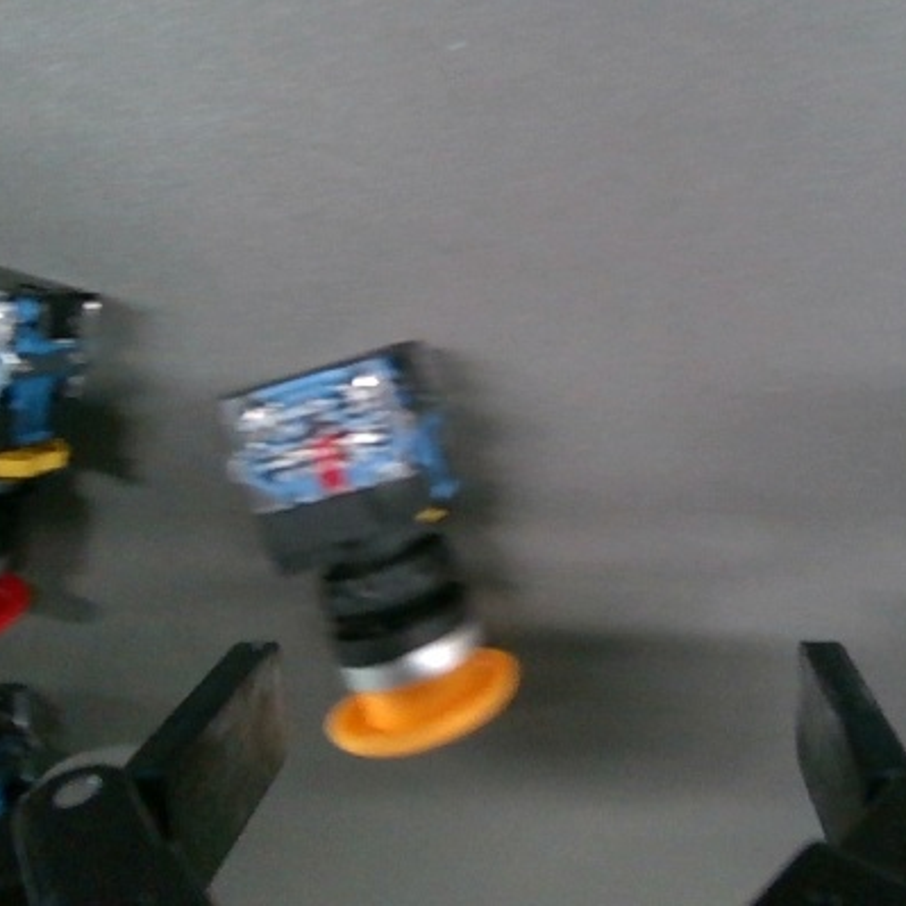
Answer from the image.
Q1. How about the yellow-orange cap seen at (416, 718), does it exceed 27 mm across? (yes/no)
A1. no

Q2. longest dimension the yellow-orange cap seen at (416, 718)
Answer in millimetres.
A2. 39

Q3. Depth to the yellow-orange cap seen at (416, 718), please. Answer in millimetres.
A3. 175

